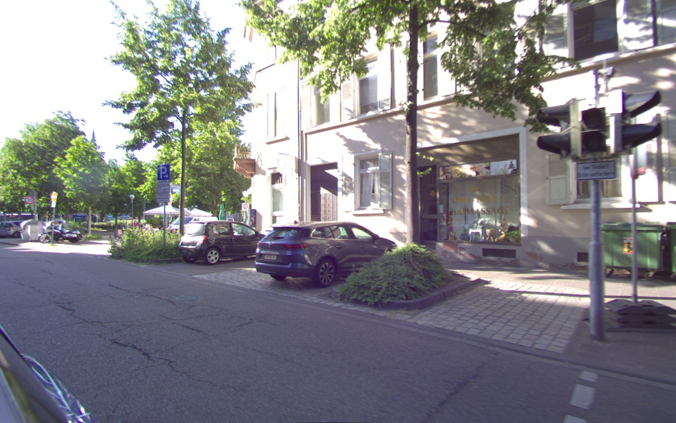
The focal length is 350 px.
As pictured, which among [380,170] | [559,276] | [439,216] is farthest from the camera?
[439,216]

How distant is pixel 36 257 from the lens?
55.5 ft

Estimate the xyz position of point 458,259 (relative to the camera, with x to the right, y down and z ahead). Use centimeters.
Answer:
(425, 163, 1191)

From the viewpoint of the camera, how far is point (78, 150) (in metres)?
31.4

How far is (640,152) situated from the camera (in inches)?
165

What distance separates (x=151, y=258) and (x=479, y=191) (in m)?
11.9

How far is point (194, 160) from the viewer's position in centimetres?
1639

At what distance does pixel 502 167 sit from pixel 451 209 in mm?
2463

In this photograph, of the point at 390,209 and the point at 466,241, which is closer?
the point at 466,241

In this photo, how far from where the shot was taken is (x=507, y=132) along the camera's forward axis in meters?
11.0

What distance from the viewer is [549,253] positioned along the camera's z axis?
33.4ft

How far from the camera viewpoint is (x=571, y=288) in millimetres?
7971

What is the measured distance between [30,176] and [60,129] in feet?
14.9

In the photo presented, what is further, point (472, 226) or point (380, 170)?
point (380, 170)

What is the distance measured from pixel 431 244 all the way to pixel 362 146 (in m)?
4.84

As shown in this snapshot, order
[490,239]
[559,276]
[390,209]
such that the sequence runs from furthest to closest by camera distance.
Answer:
[390,209] → [490,239] → [559,276]

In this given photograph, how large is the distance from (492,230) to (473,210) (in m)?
0.94

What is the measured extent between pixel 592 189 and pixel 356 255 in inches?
280

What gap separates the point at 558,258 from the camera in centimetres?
1003

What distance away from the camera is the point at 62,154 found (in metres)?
29.1

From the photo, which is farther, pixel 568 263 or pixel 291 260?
pixel 568 263

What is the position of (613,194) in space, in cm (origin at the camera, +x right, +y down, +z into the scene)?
(770, -43, 963)

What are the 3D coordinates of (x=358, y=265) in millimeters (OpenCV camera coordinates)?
(625, 1319, 8677)
